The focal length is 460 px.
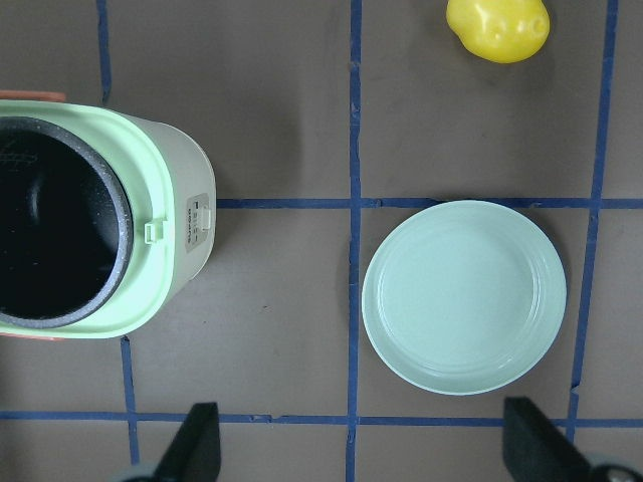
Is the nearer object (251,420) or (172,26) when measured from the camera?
(172,26)

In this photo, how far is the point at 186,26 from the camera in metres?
0.442

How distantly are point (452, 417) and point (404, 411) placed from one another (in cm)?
5.3

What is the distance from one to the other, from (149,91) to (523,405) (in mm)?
437

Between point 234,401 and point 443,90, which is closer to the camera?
point 443,90

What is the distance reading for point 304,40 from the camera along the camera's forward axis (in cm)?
44.0

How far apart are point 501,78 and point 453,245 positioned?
0.165 meters

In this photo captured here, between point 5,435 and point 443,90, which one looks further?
point 5,435

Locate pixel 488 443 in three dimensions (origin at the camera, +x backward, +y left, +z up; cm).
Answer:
(-50.9, -17.7, -22.6)

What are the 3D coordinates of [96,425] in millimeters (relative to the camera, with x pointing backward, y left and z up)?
(-521, 260, -211)

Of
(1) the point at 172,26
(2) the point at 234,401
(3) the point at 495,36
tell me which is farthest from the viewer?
(2) the point at 234,401

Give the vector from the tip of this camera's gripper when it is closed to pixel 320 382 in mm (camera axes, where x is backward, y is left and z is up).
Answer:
(-343, 18, -96)

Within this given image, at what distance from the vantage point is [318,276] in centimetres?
48.2

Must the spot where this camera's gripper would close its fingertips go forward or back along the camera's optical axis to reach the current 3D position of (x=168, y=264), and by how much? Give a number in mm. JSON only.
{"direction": "forward", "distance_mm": 161}

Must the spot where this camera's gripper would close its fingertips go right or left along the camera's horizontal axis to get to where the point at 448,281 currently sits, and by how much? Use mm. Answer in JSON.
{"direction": "right", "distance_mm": 111}

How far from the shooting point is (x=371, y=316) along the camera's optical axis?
0.469 meters

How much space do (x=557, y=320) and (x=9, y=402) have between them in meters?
0.599

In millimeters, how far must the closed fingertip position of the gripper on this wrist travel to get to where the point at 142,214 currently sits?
219

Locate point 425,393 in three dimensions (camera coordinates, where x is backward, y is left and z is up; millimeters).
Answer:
(-501, -106, -168)

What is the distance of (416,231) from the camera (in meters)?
0.455

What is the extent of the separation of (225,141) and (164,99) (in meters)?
0.071

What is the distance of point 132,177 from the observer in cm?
30.8

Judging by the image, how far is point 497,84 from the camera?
1.447 feet

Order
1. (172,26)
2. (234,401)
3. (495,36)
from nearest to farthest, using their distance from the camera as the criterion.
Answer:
(495,36) < (172,26) < (234,401)

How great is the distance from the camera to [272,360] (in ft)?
1.641

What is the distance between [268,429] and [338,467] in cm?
9.0

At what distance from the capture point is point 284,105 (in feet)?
1.481
